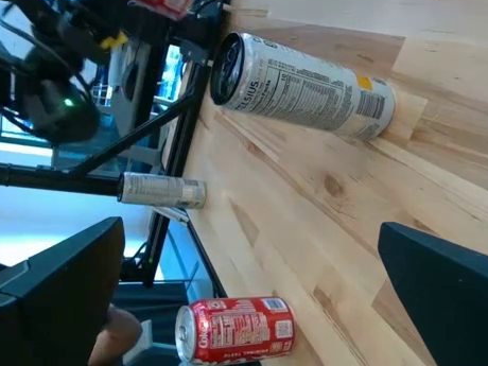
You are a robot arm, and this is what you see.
### Horizontal and vertical move so the jaws point at the grey can at pixel (x=274, y=83)? Measure in millimeters. No need to be exact.
Roughly 24 mm right and 31 mm up.

### How far ahead along the tool axis is the red can at pixel (x=233, y=330) from the TCP? Measure in millimeters. No need to be exact.
175 mm or so.

### As the gripper's camera sees it, which way, up or down, to aim at the red can at pixel (x=233, y=330)?
Shift down, then it points at the red can at pixel (x=233, y=330).

### Lateral shift needed to align the end effector with the red can at pixel (x=233, y=330)? Measure in millimeters. No need to be exact.
Around 3 mm left.

